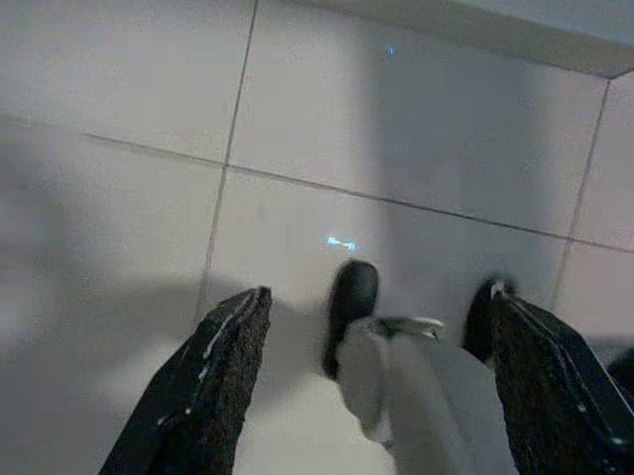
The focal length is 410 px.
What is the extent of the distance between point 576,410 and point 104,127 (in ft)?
2.162

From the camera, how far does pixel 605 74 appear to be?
65.0 centimetres

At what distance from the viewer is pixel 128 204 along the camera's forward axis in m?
0.596

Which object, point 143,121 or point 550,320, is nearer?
point 550,320

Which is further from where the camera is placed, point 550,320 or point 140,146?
point 140,146

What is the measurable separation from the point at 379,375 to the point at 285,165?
1.252 ft

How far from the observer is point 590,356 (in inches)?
3.11

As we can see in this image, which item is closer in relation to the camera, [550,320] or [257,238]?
[550,320]

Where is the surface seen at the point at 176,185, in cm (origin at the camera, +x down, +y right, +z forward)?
(-7.8, -22.5, 60.4)

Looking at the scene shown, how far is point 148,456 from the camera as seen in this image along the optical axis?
6.3cm

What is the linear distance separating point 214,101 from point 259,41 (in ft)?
0.364

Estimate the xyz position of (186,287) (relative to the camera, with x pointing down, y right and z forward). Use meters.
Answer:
(0.077, -0.214, 0.615)

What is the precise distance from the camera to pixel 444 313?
26.08 inches

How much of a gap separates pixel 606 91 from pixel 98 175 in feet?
2.690

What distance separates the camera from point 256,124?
60.4 cm

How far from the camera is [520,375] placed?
9.0cm

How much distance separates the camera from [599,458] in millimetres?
65

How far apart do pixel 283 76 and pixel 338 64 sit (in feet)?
0.278

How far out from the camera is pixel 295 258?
62.9 cm

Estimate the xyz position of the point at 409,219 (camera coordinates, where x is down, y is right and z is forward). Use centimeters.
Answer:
(-2.9, 13.2, 64.5)

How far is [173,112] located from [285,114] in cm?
16.5
